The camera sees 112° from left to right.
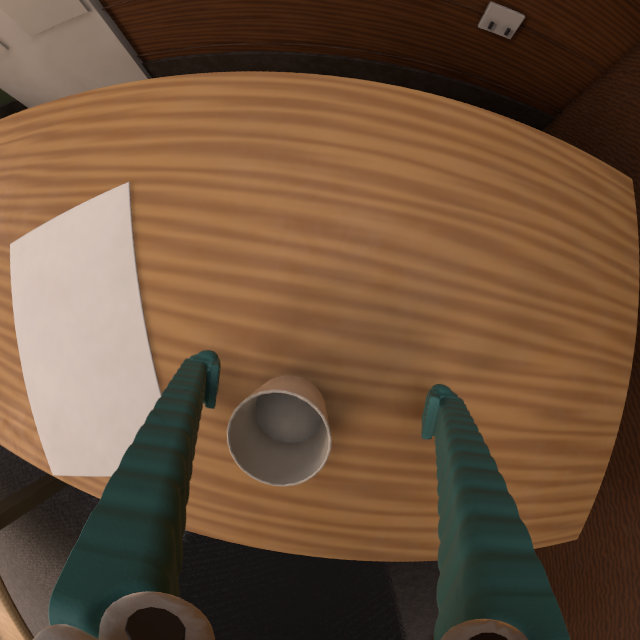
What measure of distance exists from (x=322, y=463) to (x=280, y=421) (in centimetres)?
9.7

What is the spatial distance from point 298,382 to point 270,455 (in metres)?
0.077

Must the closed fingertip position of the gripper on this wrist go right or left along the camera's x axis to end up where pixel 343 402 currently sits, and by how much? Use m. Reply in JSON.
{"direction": "right", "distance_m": 0.022}

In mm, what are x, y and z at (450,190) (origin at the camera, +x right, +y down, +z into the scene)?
(147, -146, 329)

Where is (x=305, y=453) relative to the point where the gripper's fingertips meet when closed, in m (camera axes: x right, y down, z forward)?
(-0.016, 0.059, -0.001)

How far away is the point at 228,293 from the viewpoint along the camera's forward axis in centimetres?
33.3

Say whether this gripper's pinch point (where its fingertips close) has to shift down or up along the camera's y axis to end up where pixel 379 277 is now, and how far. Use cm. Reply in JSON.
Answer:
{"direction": "up", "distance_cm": 11.2}

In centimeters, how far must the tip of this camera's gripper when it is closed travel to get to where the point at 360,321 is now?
8.6

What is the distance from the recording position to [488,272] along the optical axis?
330mm

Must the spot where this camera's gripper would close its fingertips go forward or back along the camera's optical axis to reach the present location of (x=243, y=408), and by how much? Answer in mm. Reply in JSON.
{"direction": "back", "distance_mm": 22}

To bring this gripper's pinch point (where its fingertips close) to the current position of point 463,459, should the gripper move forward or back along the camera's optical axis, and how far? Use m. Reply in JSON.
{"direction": "back", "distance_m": 0.168}

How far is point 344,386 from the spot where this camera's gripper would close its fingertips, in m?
0.044

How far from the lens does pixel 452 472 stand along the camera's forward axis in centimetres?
12.5

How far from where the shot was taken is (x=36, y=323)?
1.096 ft

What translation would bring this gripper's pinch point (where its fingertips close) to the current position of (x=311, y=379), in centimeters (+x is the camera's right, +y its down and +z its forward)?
(-1.1, -0.7, 3.8)

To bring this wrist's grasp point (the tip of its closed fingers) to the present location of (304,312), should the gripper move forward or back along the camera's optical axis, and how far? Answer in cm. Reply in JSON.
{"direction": "forward", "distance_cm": 3.7}

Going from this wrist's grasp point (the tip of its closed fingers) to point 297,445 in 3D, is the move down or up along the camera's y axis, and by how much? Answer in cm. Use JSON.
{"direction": "down", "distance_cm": 6.1}

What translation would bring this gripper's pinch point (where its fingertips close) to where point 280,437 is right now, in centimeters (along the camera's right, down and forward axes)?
(-4.4, 5.7, 3.5)

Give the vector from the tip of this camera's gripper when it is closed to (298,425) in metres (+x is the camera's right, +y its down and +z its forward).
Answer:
(-0.025, 0.042, 0.035)

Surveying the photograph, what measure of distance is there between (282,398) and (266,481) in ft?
0.327
